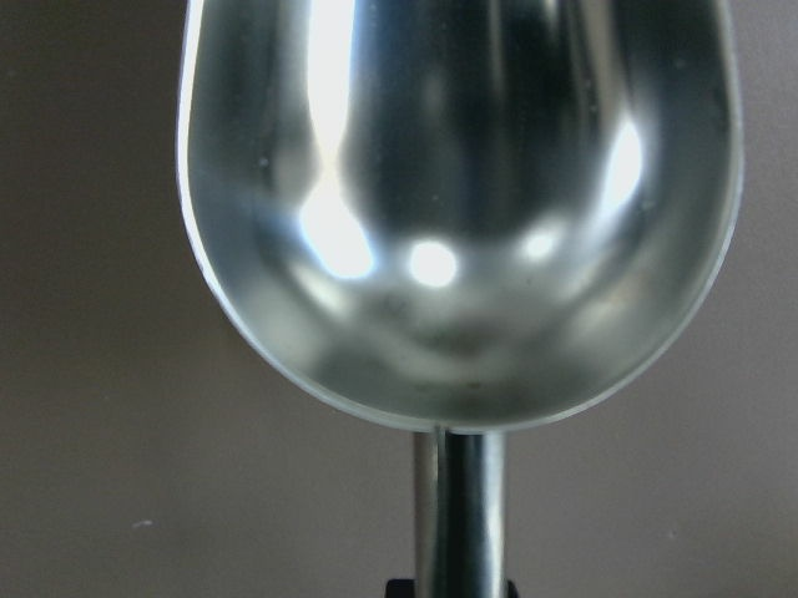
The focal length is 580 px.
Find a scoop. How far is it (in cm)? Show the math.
Position in the image: (461, 208)
Opposite edges: (217, 298), (702, 298)
Apparent size = 702 − 217 = 485 px
Physical size ≈ 11.7 cm
Depth = focal length × physical size ÷ apparent size = 580 × 11.7 ÷ 485 = 14.0 cm
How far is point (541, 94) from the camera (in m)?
0.13
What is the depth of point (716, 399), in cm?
19.6
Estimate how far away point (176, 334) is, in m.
0.17
